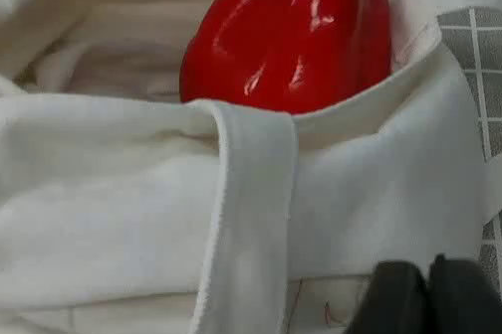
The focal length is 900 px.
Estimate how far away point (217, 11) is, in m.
0.34
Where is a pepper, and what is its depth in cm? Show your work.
Location: (289, 31)
Opposite edges: (205, 15), (391, 37)
Apparent size = √((391 - 205)² + (37 - 15)²) = 187 px
Actual size ≈ 7.2 cm
Depth = focal length · actual size / apparent size = 900 · 7.2 / 187 = 34.7 cm
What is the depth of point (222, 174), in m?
0.24
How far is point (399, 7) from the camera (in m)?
0.35
